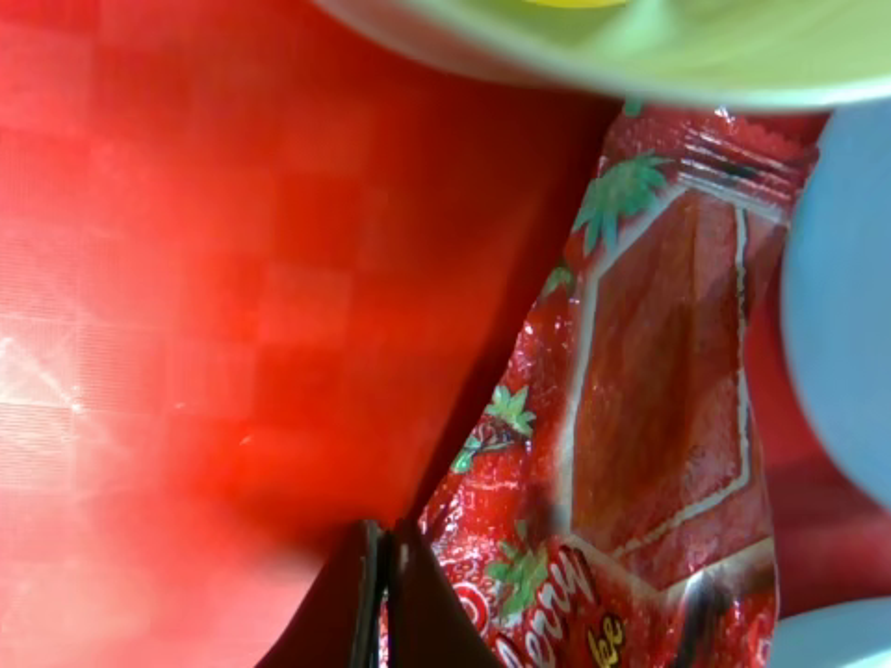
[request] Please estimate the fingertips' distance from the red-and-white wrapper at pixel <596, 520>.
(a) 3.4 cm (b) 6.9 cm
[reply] a
